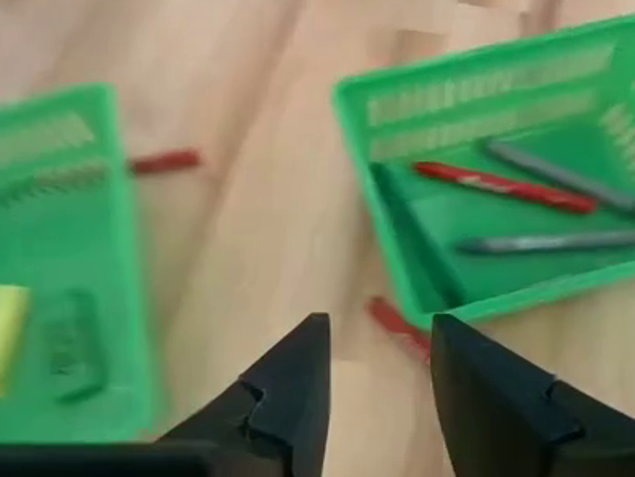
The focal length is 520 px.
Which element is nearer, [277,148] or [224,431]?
[224,431]

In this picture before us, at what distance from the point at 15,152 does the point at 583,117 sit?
281 millimetres

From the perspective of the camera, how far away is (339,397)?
217 millimetres

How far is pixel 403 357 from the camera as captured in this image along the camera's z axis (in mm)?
223

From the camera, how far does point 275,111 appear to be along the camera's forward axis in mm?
291

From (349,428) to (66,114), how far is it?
0.18 metres

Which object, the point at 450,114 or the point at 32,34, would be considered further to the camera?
the point at 32,34

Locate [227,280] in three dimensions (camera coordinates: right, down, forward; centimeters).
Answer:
(-4.2, 2.0, 24.5)

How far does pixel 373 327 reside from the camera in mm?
230

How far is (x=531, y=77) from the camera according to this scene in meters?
0.24

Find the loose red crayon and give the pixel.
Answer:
[399, 322]

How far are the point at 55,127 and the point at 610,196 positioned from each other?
259 millimetres

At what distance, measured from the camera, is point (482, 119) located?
255mm

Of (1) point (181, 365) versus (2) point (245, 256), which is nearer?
(1) point (181, 365)

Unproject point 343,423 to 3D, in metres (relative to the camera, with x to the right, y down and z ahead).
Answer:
(0.011, 0.076, 0.212)

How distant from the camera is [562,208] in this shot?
244mm

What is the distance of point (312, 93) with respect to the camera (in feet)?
0.97

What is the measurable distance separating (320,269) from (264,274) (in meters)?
0.03
